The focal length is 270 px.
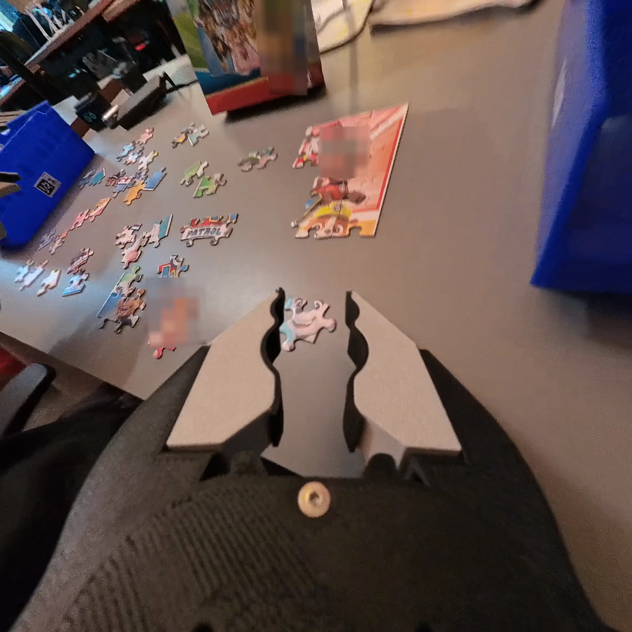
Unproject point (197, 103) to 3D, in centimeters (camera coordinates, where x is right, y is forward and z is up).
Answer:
(-22.5, 50.3, 40.3)

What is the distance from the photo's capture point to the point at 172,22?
187.2 cm

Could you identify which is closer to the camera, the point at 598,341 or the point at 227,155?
the point at 598,341

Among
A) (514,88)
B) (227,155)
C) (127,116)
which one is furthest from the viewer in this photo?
(127,116)

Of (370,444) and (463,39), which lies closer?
(370,444)

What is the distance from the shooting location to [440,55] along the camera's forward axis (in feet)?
0.935

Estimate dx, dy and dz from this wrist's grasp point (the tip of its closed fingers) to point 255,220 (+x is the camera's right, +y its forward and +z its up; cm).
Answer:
(-6.6, 13.7, 9.0)

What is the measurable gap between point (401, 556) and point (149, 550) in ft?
0.135

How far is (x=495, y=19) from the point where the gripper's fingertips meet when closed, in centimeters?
36.8

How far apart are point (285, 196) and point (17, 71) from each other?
1.806 m

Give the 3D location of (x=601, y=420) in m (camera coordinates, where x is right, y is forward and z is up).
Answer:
(0.135, 0.125, -0.049)

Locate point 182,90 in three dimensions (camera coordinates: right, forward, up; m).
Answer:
(-0.289, 0.574, 0.489)

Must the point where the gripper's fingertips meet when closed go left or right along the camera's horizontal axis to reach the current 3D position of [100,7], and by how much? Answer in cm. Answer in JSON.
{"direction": "left", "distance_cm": 130.5}

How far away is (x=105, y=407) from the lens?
0.913 feet

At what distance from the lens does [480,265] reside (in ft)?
0.580

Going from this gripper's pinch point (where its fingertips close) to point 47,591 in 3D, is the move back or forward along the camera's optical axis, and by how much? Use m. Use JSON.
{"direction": "back", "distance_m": 0.110}

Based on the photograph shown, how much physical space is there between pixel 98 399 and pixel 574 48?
0.459m

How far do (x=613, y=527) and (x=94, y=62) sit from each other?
3.989 m

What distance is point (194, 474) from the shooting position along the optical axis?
0.187 feet

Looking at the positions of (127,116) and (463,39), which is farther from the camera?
(127,116)

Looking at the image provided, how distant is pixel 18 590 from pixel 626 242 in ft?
1.274

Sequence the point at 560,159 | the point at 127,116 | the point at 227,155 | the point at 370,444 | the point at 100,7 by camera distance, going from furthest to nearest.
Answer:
the point at 100,7 → the point at 127,116 → the point at 227,155 → the point at 560,159 → the point at 370,444

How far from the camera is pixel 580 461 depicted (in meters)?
0.122

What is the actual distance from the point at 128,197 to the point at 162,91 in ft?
0.979

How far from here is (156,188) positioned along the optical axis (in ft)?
1.365

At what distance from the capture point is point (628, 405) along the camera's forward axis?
0.124 metres

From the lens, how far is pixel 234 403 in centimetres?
7.3
